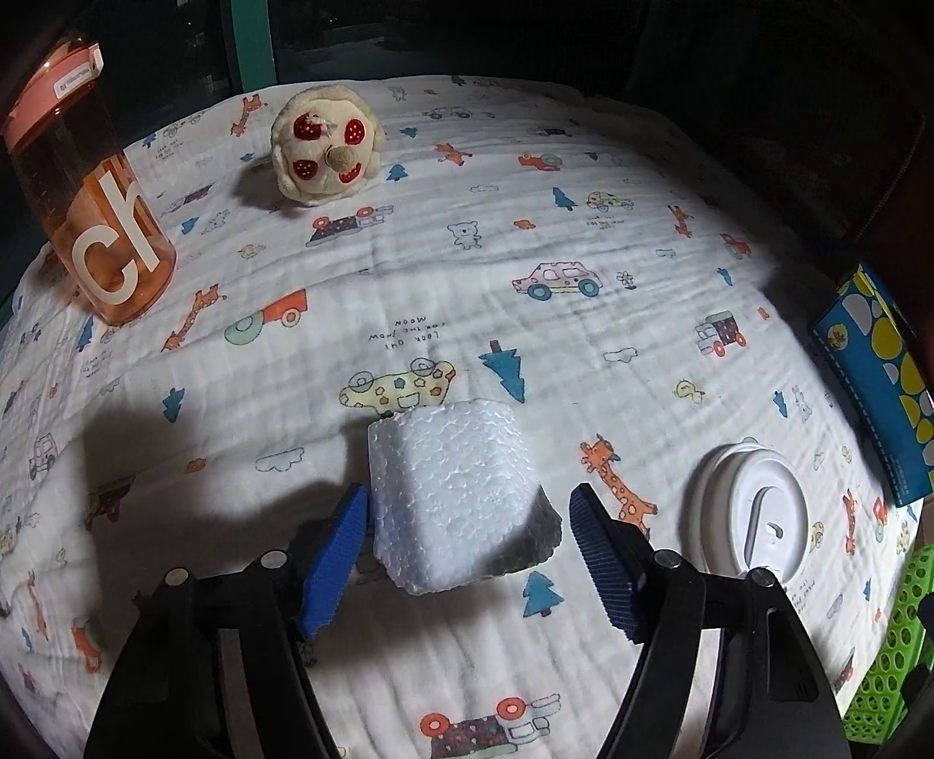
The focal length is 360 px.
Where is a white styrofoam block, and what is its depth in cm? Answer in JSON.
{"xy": [462, 509], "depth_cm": 10.7}
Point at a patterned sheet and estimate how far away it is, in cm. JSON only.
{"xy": [546, 251], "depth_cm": 20.1}
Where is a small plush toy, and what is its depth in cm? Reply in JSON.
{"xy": [328, 138], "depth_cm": 16.0}
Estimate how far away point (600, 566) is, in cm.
8.5
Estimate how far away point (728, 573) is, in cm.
11.1
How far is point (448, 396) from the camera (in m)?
0.153
